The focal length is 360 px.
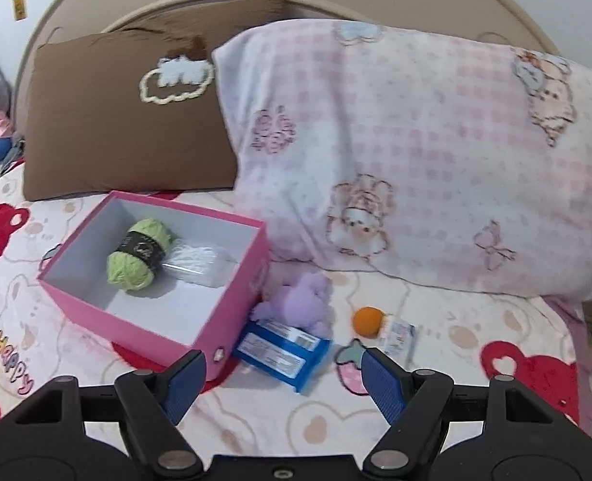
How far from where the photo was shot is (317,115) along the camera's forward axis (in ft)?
1.570

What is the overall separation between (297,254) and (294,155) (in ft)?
0.487

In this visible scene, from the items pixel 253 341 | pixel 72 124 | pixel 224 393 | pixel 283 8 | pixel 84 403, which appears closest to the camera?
pixel 84 403

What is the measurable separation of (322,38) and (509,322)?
0.493 meters

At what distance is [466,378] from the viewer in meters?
0.417

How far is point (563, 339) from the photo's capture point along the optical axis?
16.99 inches

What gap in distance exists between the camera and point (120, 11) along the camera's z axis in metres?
0.579

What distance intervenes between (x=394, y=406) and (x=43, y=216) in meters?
0.789

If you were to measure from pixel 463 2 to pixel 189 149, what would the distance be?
518mm

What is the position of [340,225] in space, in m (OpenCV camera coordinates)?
(0.062, -0.022, 0.506)

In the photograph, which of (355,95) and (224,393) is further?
(355,95)

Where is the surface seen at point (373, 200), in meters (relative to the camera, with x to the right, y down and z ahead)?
(0.108, -0.056, 0.498)

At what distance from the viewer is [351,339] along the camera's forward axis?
46.9 centimetres

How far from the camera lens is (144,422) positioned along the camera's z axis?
0.213ft

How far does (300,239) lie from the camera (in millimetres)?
526

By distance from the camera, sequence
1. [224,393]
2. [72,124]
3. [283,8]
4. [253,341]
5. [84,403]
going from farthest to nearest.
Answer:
[72,124] > [283,8] > [253,341] > [224,393] > [84,403]

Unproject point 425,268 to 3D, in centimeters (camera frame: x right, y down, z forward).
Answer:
(19.0, 3.9, 50.6)

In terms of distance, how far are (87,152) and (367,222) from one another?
1.792ft

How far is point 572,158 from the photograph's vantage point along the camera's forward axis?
39.6 centimetres

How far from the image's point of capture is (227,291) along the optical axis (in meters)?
0.401

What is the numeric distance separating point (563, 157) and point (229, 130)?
50.9 cm

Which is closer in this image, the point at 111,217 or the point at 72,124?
the point at 111,217

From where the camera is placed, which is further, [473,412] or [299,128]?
[299,128]
